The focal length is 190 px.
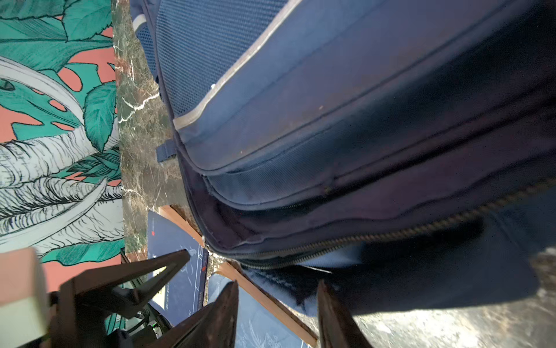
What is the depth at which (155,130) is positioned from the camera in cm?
35.2

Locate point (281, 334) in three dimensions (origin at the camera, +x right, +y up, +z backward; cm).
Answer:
(0.5, -14.0, -18.8)

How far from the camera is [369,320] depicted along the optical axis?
5.47 inches

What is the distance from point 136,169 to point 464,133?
530 millimetres

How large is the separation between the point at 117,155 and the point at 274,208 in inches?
24.28

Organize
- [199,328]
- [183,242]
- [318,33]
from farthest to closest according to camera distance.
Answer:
[183,242]
[318,33]
[199,328]

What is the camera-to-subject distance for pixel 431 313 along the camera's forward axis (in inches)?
4.53

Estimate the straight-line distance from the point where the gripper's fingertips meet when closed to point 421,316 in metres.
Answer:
0.097

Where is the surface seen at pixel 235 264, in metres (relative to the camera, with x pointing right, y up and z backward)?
(-0.050, -0.097, -0.239)

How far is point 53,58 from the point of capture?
1.404 ft

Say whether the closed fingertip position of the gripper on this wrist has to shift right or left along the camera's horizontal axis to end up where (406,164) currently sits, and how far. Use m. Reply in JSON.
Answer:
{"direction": "right", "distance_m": 0.052}

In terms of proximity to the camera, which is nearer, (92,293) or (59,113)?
(92,293)

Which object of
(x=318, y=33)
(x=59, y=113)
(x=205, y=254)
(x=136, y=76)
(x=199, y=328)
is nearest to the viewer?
(x=199, y=328)

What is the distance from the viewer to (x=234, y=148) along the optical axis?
0.126 metres

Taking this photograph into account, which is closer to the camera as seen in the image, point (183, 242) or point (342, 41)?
point (342, 41)

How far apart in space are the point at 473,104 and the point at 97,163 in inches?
27.83

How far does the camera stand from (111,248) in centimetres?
58.3

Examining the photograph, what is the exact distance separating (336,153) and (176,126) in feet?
0.473

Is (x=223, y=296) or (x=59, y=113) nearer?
(x=223, y=296)

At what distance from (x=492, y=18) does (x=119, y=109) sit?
623 mm

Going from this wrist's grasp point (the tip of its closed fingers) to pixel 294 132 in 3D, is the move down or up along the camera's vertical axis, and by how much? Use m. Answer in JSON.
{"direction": "up", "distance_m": 0.072}

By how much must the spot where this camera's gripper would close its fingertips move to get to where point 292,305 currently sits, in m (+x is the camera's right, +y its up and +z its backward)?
(0.011, -0.020, -0.022)

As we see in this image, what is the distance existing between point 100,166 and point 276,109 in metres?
0.635

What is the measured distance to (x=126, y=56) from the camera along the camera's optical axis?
0.410 metres

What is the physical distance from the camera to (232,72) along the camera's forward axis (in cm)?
12.1

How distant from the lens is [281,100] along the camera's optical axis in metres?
0.101

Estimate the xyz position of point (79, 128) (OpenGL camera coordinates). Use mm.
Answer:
(-484, 121, -479)
